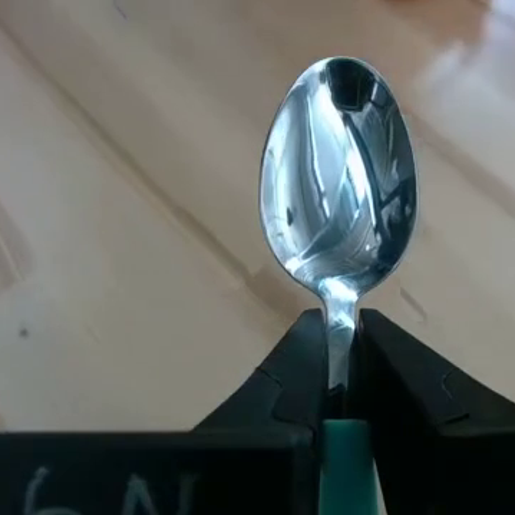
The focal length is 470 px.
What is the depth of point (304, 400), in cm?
6.4
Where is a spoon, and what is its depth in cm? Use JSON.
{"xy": [339, 171], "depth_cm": 11.1}
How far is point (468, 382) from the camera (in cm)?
7.2
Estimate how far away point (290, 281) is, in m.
0.192
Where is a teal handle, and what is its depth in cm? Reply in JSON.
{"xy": [342, 475], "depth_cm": 8.1}
